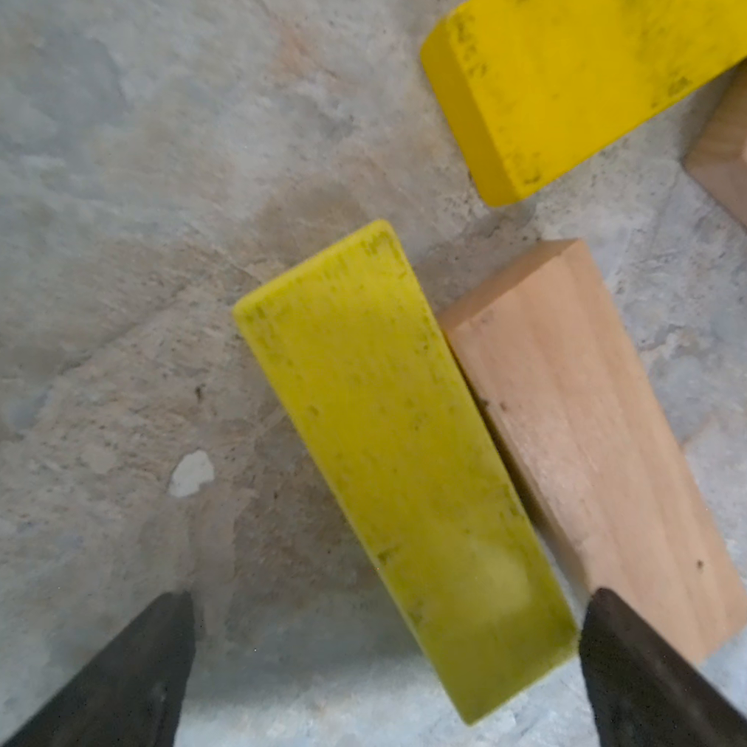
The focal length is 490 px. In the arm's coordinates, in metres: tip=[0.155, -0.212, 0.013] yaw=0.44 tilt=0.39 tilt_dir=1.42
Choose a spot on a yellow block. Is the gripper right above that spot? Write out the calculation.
Yellow block: at (403, 460)
Spot straight below the gripper: (382, 594)
Gap right in the image ≈ 0.001 m
Gap up in the image ≈ 0.032 m
Image right, in the arm's axes = (cos(yaw), sin(yaw)) = (cos(0.44), sin(0.44)) = (0.905, 0.426)
Image up, in the arm's axes = (-sin(yaw), cos(yaw)) = (-0.426, 0.905)
Move = gap right × image right + gap up × image up = 0.001 × (0.905, 0.426) + 0.032 × (-0.426, 0.905) = (-0.013, 0.029) m
Goal = tip + move = (0.155, -0.212) + (-0.013, 0.029) = (0.142, -0.183) m
Length of the move = √((-0.013)² + 0.029²) = 0.032 m
Lined up (within 0.02 m)? 0.032 ≥ 0.02, so no
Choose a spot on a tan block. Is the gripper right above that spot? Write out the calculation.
Tan block: at (596, 443)
Spot straight below the gripper: (382, 594)
Gap right in the image ≈ 0.038 m
Gap up in the image ≈ 0.030 m
Image right, in the arm's axes = (cos(yaw), sin(yaw)) = (cos(0.44), sin(0.44)) = (0.905, 0.426)
Image up, in the arm's axes = (-sin(yaw), cos(yaw)) = (-0.426, 0.905)
Move = gap right × image right + gap up × image up = 0.038 × (0.905, 0.426) + 0.030 × (-0.426, 0.905) = (0.022, 0.043) m
Goal = tip + move = (0.155, -0.212) + (0.022, 0.043) = (0.177, -0.169) m
Length of the move = √(0.022² + 0.043²) = 0.048 m
Lined up (within 0.02 m)? 0.048 ≥ 0.02, so no
